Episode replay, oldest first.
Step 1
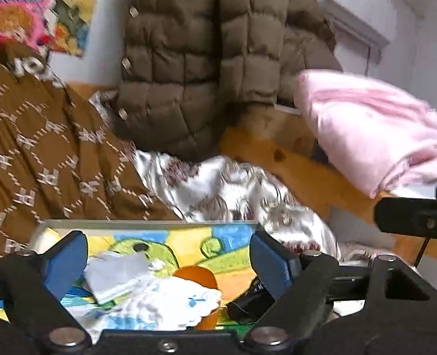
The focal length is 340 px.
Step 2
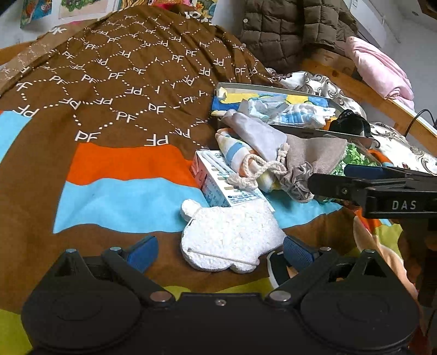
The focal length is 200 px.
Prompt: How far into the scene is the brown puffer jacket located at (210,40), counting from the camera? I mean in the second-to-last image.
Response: Around 78.8 centimetres.

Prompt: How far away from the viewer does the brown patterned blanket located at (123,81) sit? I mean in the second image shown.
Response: Around 34.6 centimetres.

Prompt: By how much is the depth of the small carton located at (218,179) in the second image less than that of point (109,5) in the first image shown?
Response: 79.7 centimetres.

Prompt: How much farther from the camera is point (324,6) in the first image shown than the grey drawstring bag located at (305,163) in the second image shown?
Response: 127.1 centimetres.

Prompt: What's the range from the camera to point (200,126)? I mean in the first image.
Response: Around 80.7 centimetres.

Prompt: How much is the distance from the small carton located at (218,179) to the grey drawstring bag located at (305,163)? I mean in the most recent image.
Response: Around 10.5 centimetres.

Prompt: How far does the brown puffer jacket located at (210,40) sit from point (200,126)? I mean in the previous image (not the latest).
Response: Around 21.5 centimetres.

